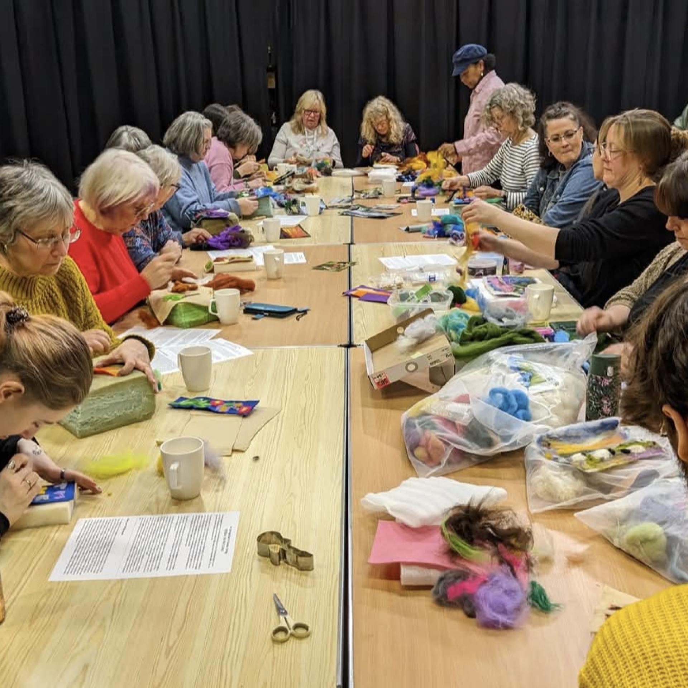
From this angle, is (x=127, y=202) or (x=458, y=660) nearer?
(x=458, y=660)

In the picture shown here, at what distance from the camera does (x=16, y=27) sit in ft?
18.1

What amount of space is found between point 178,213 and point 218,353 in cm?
186

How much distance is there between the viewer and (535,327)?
2219 mm

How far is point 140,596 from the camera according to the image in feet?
3.74

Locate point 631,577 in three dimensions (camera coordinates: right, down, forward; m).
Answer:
(0.43, 0.35, 1.15)

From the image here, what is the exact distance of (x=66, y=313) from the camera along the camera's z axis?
2.10 metres

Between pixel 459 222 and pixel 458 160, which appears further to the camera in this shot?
pixel 458 160

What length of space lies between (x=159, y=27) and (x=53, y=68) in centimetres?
109

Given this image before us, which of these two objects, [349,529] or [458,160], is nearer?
[349,529]

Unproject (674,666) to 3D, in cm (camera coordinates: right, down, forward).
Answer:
(30, 29, 71)

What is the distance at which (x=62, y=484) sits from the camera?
1.40 meters

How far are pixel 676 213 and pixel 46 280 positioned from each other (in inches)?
64.5

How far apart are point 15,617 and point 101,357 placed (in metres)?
0.80

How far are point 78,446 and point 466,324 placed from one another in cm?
97

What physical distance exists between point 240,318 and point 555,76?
530cm

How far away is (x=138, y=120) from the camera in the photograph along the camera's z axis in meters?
6.45

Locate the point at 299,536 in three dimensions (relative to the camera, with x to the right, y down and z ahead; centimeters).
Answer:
(-7, 31, 127)

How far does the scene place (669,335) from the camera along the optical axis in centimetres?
85

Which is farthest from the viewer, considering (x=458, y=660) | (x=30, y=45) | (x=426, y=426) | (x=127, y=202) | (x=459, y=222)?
(x=30, y=45)

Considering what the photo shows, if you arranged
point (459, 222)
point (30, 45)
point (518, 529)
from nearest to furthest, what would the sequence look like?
point (518, 529) < point (459, 222) < point (30, 45)

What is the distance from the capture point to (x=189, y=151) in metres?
4.11

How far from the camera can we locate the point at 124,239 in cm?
295
